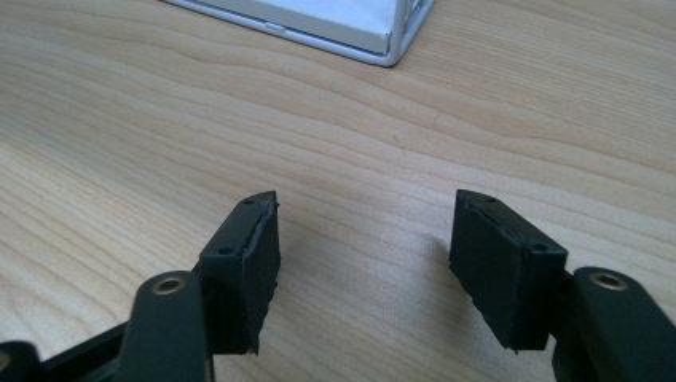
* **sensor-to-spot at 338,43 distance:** 15.9 centimeters
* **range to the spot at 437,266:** 11.0 centimeters
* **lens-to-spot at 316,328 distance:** 10.0 centimeters
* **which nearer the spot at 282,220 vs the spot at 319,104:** the spot at 282,220
